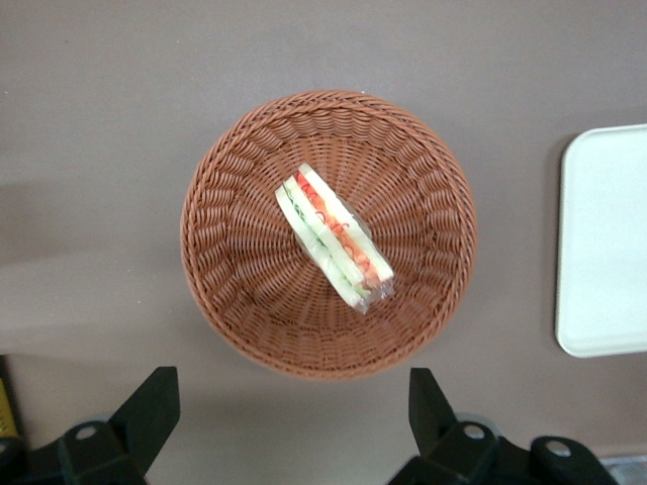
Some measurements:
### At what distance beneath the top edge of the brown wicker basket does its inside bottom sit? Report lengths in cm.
4.5

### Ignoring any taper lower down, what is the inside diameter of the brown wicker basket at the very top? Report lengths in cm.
27.4

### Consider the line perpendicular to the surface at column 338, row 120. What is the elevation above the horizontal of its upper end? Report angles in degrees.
26

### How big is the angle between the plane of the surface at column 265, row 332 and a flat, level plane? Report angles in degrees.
59

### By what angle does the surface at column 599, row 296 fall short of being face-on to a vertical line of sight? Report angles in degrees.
0

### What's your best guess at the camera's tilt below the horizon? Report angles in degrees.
78

